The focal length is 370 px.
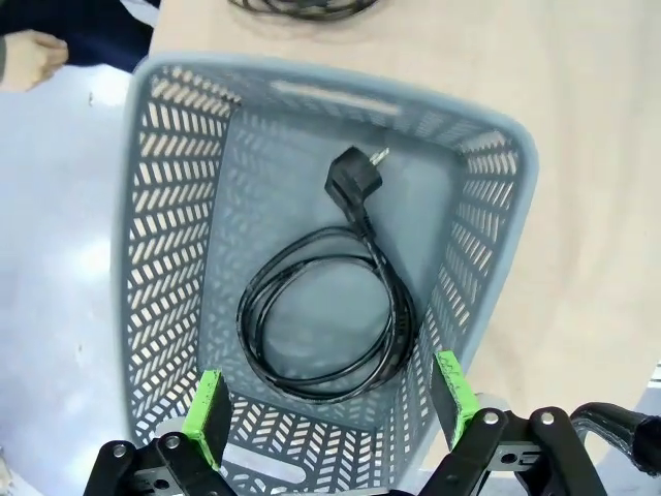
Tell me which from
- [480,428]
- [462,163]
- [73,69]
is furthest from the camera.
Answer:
[73,69]

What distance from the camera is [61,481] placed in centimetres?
177.5

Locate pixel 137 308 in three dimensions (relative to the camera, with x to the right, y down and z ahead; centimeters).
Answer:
(-13.8, 4.0, 24.1)

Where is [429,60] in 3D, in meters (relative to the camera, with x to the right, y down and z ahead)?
(0.079, -0.153, 0.264)

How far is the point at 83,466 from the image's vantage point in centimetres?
171.7

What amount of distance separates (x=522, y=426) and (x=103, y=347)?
178.5cm

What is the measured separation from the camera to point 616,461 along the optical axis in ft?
1.087

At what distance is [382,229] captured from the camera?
11.85 inches

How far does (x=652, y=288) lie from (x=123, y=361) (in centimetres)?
47.7

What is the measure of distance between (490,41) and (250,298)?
30.3 cm

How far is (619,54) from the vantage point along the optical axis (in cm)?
22.7

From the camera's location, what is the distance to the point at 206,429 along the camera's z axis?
0.098 metres

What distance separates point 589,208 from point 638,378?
8.64 inches

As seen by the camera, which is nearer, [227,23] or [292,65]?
[292,65]

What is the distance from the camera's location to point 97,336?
144.1 centimetres

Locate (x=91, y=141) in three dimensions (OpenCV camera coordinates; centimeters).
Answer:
(-94.8, -44.2, 122.6)

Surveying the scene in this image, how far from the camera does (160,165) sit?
0.226 m

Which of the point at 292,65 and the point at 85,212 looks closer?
the point at 292,65

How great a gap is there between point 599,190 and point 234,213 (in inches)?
12.74

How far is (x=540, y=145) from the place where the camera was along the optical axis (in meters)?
0.266

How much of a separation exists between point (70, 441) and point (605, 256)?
103.76 inches

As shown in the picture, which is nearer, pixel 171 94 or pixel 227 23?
pixel 171 94

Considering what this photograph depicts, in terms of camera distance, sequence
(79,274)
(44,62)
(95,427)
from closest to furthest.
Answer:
1. (44,62)
2. (79,274)
3. (95,427)
